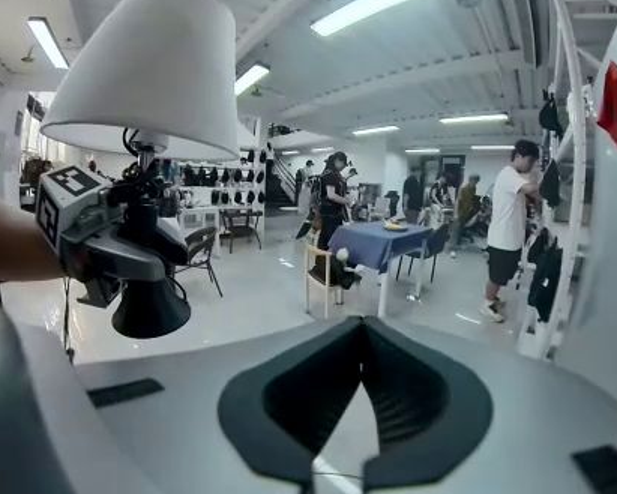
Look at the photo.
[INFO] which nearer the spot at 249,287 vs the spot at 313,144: the spot at 249,287
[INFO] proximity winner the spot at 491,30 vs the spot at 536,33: the spot at 536,33
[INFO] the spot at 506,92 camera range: 1.97 m
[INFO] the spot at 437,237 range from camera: 2.14 m
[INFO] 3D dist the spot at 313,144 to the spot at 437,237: 3.21 m
